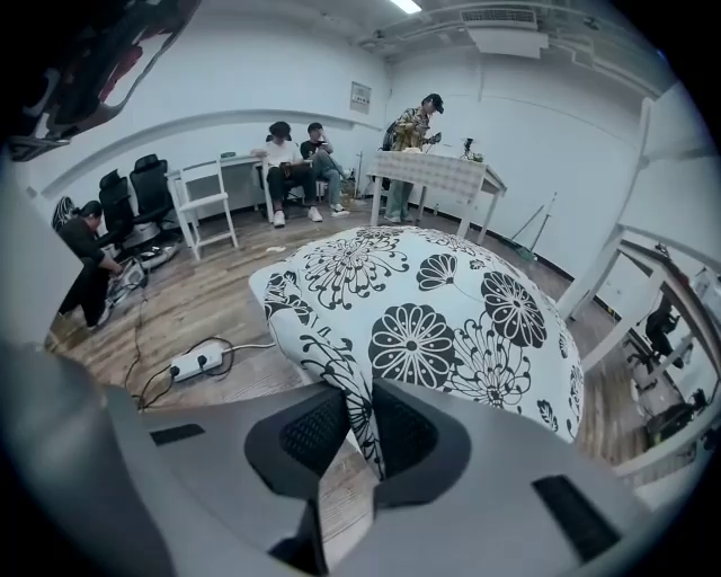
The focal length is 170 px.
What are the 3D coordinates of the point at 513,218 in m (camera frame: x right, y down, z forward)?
(2.257, -1.159, 2.031)

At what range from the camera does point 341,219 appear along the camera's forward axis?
6.785 ft

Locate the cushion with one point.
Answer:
[439, 304]

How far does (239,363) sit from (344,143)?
11.771 feet

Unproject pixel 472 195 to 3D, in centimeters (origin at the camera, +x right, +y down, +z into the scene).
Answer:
(71.7, -66.2, 95.7)

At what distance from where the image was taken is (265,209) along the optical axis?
2.360m

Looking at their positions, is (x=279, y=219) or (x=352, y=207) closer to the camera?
(x=279, y=219)

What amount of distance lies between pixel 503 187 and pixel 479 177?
92.5 cm

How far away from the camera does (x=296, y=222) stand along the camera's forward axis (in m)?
1.809

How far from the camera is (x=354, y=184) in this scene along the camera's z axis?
3.045 m

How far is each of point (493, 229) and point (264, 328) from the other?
128.29 inches

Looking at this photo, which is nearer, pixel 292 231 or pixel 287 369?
pixel 287 369

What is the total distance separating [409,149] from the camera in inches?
52.71

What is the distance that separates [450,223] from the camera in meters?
2.600

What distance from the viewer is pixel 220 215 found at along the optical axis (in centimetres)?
199.6

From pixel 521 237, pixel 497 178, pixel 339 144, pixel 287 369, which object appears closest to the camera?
pixel 287 369

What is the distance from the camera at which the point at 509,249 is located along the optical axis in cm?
207.3

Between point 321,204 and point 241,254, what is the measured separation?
1.916 meters
